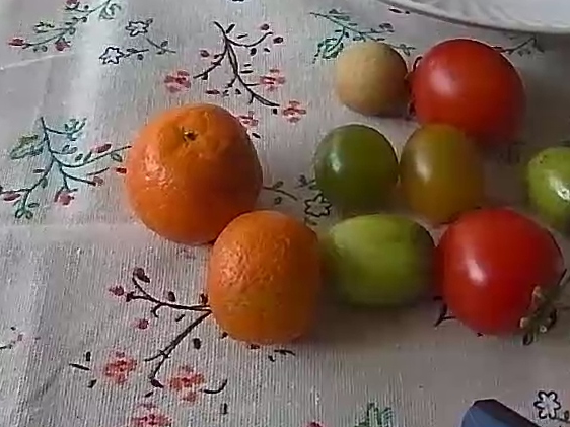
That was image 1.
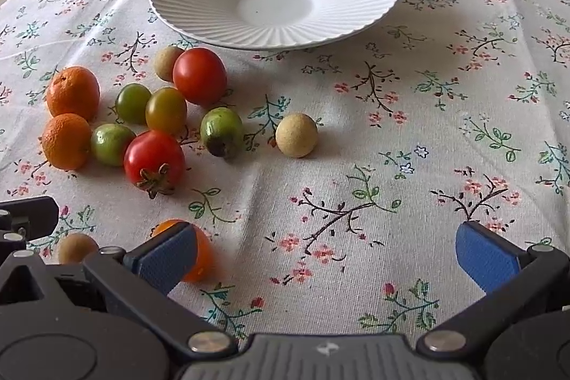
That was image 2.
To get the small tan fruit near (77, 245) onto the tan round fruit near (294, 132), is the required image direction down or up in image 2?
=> up
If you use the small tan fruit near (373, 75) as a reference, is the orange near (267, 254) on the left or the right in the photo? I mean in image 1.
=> left
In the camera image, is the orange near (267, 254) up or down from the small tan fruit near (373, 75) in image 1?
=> down
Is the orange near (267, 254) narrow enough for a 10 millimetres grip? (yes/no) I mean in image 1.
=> no
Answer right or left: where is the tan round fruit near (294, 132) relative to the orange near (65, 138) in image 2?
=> right
